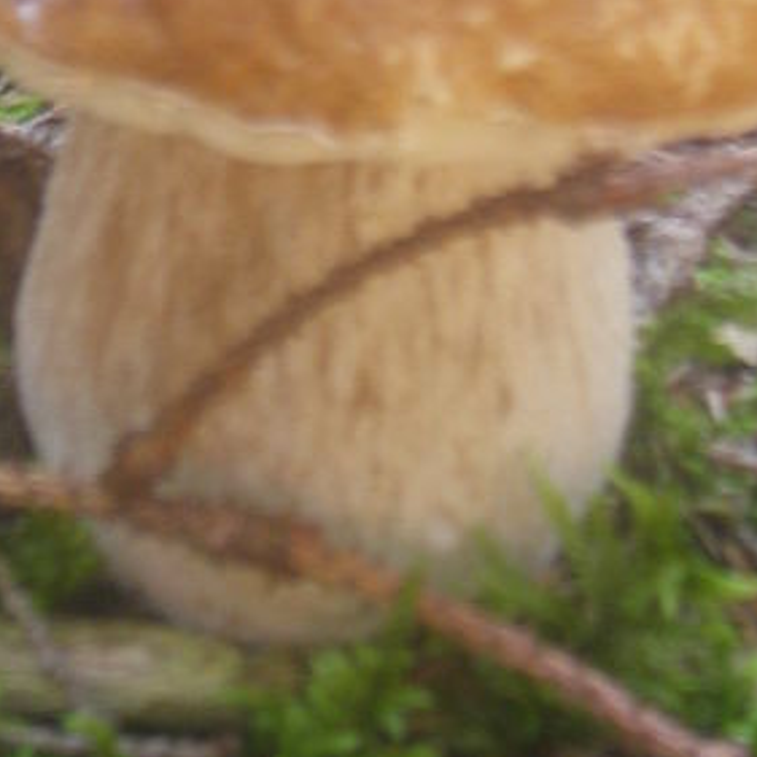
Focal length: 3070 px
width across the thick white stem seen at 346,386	63 millimetres
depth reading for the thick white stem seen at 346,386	314 millimetres
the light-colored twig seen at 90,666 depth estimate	316 millimetres
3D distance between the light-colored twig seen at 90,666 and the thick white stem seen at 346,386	40 millimetres
